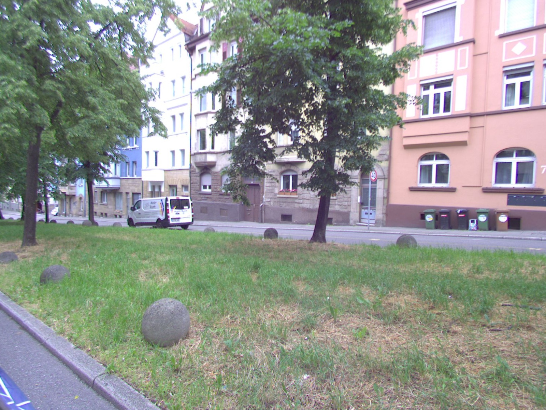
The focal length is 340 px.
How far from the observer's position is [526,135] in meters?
14.3

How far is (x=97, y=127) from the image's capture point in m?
9.08

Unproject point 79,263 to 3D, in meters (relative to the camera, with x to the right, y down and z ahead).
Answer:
(-4.32, 1.27, 7.50)

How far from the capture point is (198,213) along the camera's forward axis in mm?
19632

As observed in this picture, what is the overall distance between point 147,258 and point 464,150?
14.7 metres

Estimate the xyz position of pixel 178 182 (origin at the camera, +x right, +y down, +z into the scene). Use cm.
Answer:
(-871, -204, 3113)

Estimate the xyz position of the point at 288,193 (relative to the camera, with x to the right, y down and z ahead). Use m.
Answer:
(1.03, -0.72, 22.58)

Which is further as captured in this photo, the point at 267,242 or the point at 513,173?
the point at 513,173

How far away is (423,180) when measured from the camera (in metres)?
17.4

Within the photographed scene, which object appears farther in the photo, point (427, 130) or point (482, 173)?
point (427, 130)

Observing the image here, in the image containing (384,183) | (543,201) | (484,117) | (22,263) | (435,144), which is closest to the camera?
(22,263)

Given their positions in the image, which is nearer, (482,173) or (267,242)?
(267,242)

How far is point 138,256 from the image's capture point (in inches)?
306

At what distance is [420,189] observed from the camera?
1700 centimetres

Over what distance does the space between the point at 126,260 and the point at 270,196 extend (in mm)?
16419

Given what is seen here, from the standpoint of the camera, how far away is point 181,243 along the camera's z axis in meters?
10.0

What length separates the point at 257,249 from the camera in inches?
315

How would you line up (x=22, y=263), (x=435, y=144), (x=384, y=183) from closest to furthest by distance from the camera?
(x=22, y=263), (x=435, y=144), (x=384, y=183)

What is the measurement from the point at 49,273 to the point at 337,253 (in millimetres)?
5929

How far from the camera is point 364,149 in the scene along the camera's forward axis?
7.34 m

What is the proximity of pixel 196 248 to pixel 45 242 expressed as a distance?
6609mm

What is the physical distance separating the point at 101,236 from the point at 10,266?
18.4 feet

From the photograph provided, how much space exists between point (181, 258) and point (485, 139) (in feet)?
47.0
